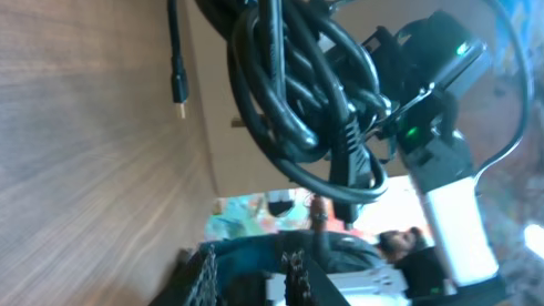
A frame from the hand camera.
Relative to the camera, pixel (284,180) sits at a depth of 105 centimetres.
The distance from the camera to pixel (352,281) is 49 centimetres.
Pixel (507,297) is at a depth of 46 centimetres.
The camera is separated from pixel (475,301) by 46 centimetres.
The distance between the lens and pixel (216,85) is 98 centimetres.
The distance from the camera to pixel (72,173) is 35 centimetres.
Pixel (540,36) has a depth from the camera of 222 centimetres.
